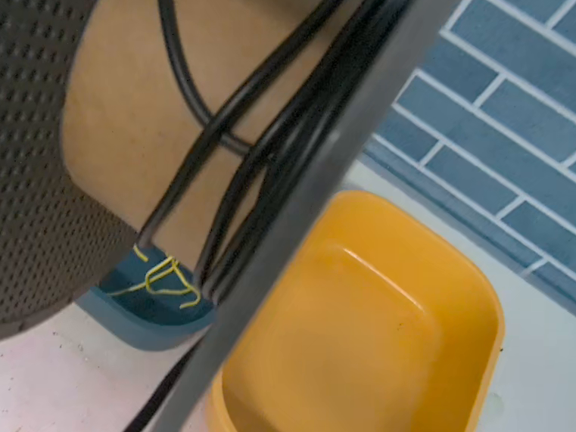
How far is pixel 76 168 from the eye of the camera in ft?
0.43

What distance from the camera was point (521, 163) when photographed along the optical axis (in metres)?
0.56

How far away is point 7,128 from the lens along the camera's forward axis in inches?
4.19

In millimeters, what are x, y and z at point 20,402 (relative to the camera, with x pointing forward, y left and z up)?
(311, 182, -120)

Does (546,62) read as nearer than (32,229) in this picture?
No

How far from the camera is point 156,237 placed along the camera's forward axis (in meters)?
0.13

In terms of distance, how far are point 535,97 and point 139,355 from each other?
0.40m

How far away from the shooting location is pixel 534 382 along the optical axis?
510 millimetres

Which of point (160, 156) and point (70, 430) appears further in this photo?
point (70, 430)

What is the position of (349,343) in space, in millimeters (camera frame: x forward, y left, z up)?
(446, -46, -101)

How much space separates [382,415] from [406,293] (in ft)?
0.36

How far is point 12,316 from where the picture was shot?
0.495 ft

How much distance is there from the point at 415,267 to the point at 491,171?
0.504 ft

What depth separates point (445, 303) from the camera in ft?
1.57

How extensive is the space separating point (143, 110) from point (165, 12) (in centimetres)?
2.0

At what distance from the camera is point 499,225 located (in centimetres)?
60.4

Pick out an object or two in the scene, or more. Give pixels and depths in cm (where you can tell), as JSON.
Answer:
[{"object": "cable", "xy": [288, 93]}, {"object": "yellow tray", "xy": [358, 377], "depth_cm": 43.3}]

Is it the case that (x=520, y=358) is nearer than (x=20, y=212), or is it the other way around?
(x=20, y=212)
